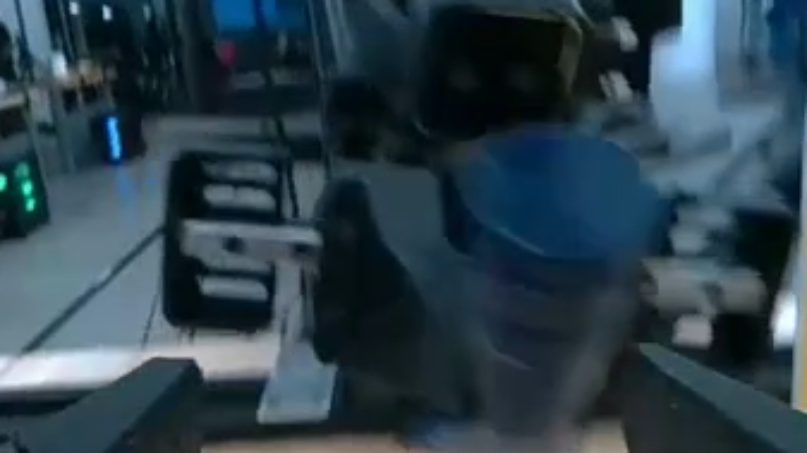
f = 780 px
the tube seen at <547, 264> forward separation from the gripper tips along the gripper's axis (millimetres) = 24
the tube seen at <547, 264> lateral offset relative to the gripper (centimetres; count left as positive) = -2.5
